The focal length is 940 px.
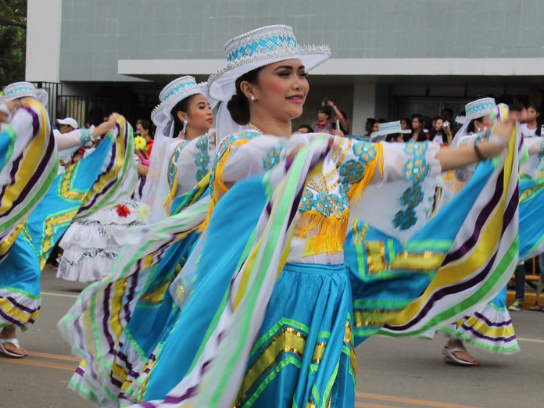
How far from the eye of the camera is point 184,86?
20.5 feet

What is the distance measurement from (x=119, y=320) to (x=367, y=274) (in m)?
1.89

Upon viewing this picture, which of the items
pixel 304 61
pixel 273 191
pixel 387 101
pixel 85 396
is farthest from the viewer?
pixel 387 101

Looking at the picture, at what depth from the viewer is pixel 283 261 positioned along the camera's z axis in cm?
284

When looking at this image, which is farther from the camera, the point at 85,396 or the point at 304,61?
the point at 85,396

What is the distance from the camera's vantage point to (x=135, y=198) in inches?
435

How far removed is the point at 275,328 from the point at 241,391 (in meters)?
0.25

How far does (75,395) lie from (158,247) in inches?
56.6

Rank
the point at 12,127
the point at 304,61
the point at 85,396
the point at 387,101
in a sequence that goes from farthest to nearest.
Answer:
1. the point at 387,101
2. the point at 12,127
3. the point at 85,396
4. the point at 304,61

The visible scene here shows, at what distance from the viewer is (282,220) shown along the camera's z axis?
276 cm

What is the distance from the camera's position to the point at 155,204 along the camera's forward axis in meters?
5.57

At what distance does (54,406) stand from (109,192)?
2.72 metres

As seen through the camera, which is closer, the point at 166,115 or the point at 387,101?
the point at 166,115

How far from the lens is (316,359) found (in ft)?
9.76

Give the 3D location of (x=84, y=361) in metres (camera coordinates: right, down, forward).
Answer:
(-0.98, 0.82, 4.86)

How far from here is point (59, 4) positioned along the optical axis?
1873 cm

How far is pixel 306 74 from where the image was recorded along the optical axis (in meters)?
3.54

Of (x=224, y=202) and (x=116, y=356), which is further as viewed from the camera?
(x=116, y=356)

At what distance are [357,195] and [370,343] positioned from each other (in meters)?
4.42

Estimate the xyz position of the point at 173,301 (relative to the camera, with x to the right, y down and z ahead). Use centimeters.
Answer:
(-51, 50, 480)

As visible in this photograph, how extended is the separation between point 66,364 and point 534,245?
345 cm

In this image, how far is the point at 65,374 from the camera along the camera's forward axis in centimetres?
604

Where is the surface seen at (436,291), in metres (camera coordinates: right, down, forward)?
(0.62, 0.33, 3.51)
